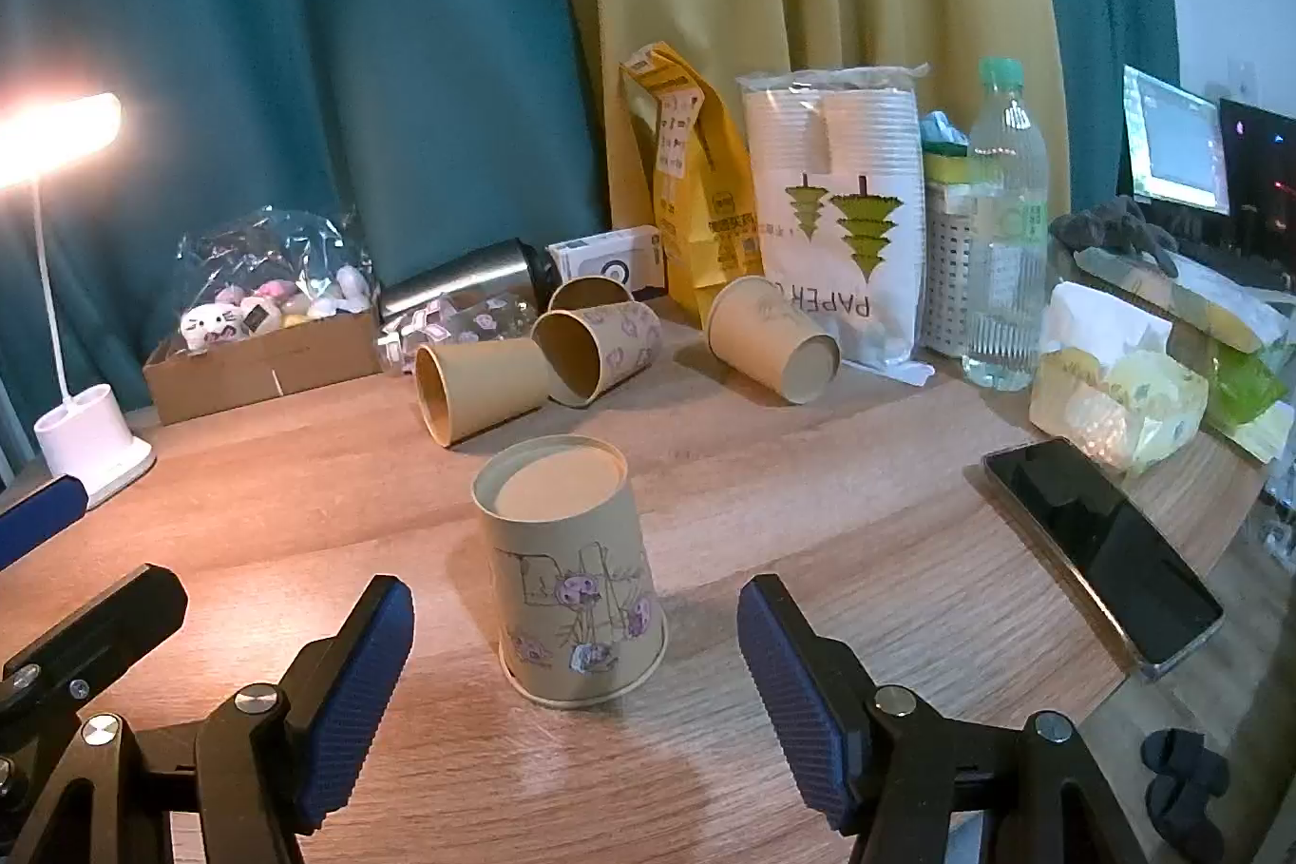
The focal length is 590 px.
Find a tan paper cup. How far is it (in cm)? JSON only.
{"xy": [570, 581], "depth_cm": 18.4}
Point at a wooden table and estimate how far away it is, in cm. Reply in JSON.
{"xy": [822, 490], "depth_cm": 29.9}
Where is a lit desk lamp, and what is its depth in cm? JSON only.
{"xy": [95, 443], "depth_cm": 39.2}
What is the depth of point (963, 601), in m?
0.210
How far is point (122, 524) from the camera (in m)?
0.353
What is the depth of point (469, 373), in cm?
37.6
